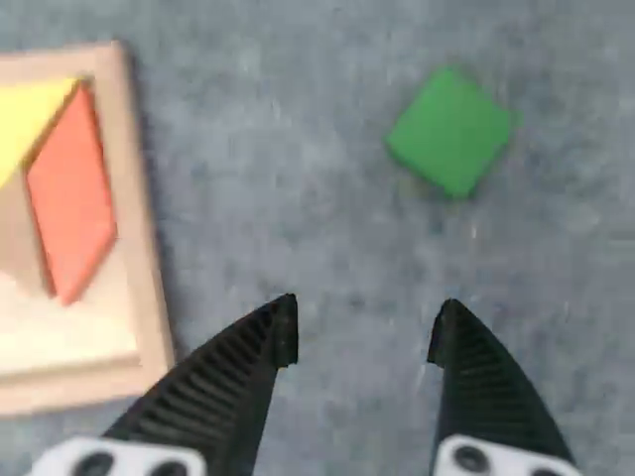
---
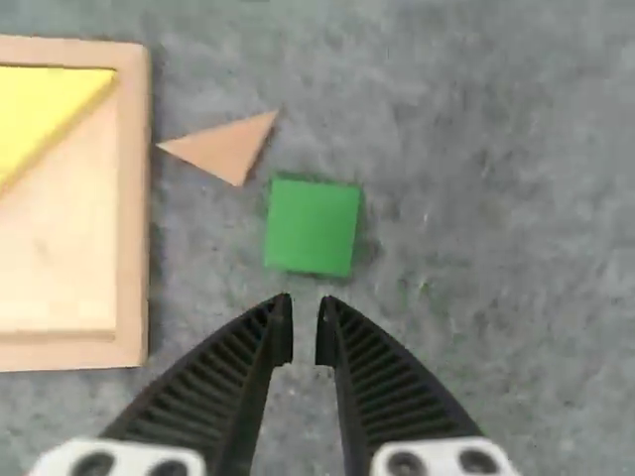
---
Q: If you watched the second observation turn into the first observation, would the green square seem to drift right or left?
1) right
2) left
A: 1
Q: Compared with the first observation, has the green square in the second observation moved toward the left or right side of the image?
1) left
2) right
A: 1
